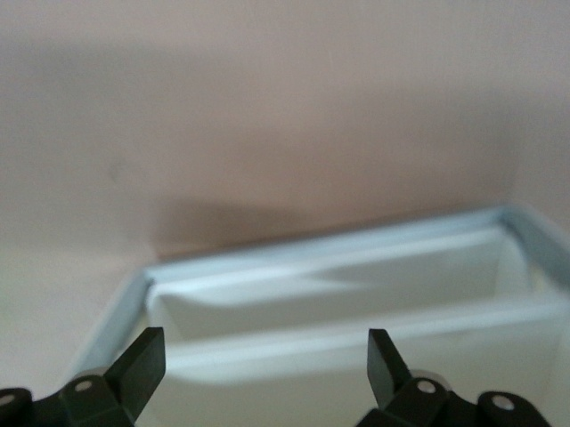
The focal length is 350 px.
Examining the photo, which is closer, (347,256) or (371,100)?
(371,100)

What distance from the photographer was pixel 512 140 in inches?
8.57

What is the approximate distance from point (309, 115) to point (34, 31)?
0.162 meters

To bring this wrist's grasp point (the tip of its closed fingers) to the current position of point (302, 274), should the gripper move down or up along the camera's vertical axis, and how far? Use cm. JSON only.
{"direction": "up", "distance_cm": 2.1}

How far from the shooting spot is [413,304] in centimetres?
25.5

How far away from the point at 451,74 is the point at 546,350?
0.558 ft

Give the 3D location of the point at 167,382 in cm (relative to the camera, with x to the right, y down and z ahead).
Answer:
(-7.1, 9.8, 20.3)

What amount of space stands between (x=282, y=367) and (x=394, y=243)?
11.0 cm

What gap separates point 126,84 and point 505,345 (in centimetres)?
27.2

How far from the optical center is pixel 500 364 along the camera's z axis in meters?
0.212

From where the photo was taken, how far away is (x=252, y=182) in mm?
236

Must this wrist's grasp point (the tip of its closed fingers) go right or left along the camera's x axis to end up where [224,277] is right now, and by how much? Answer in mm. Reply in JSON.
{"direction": "left", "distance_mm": 36}

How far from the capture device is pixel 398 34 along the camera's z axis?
0.189 metres

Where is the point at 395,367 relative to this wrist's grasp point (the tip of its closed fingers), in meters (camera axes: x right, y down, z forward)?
(0.047, -0.011, -0.047)

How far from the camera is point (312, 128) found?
0.711 feet

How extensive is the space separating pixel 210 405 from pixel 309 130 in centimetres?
18.5

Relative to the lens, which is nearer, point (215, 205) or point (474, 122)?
point (474, 122)

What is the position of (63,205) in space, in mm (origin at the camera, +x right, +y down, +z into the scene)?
(-163, -9, 248)

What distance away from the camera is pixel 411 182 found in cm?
23.4

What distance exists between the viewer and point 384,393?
120 millimetres

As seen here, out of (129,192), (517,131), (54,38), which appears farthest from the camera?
(129,192)

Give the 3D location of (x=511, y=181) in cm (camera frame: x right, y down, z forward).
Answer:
(15.2, -2.4, 23.2)

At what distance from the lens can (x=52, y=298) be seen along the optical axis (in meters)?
0.295

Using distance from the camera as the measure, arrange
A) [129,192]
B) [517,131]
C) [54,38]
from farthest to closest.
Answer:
[129,192]
[517,131]
[54,38]

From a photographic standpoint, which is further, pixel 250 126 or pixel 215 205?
pixel 215 205

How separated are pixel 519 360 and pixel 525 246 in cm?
7.0

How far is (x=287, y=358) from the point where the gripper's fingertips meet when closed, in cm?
4.6
